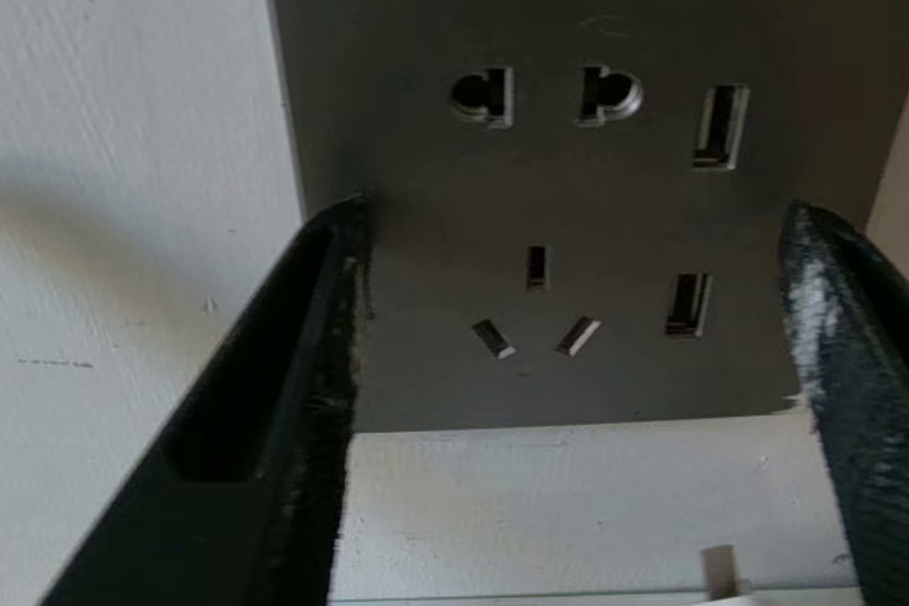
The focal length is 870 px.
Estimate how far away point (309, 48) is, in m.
0.107
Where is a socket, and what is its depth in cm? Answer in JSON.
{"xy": [541, 61], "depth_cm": 10.4}
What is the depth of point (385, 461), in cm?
16.9
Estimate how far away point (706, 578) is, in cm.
19.7
